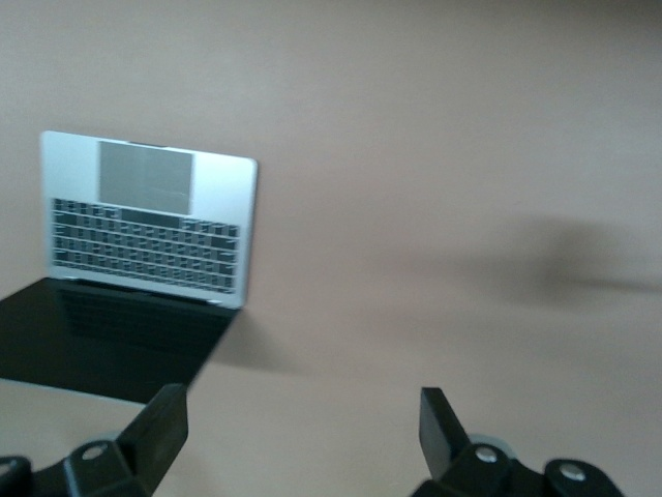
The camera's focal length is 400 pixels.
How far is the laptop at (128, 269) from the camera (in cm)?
59.8
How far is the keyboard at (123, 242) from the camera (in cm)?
59.0
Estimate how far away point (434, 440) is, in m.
0.127
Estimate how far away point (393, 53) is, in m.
0.499
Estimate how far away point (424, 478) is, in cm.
61.8
